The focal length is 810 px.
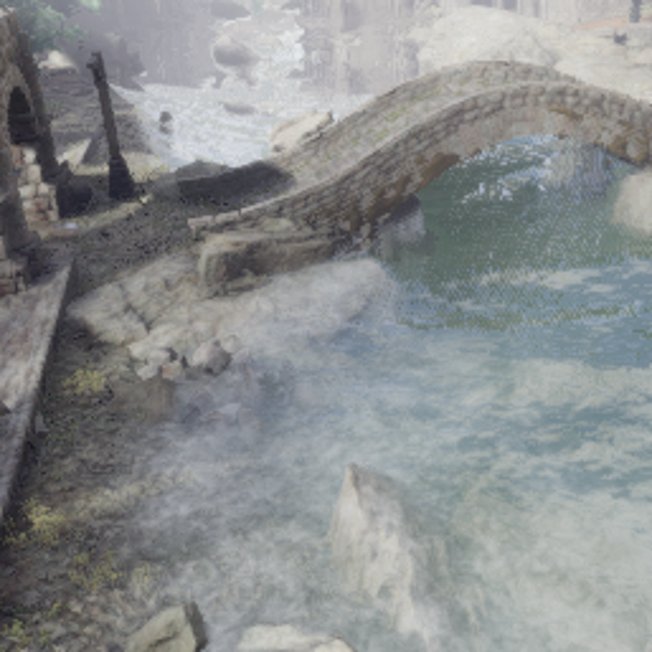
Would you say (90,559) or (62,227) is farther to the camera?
(62,227)

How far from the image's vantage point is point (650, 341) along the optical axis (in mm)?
19367

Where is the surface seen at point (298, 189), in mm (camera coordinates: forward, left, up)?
(24938, 811, 4336)

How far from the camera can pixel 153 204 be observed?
26847 mm

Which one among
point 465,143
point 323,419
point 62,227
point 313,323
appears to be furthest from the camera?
point 62,227

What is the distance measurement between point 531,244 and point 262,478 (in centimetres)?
1304

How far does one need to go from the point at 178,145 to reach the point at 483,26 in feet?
80.3

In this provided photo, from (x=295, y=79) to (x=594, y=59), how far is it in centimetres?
2662

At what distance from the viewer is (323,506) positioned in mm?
15128

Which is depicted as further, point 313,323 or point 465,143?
point 465,143

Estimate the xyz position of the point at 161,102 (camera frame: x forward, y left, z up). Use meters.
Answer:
(49.17, 9.90, 13.78)

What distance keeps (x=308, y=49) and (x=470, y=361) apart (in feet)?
201

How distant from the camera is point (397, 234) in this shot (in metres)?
24.6

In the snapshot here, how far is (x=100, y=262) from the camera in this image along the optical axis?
2270cm

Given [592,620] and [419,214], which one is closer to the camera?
[592,620]

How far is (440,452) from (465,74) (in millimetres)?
14645

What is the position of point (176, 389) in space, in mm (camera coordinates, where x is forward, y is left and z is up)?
(17525, 2894, -1056)

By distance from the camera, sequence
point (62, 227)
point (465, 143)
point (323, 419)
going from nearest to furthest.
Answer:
point (323, 419) < point (465, 143) < point (62, 227)

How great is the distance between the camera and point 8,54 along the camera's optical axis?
2230 cm

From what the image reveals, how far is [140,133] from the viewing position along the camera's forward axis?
39755mm

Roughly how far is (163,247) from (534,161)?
15995 millimetres

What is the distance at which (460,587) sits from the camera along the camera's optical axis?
13.1m

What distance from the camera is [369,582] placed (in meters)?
13.3
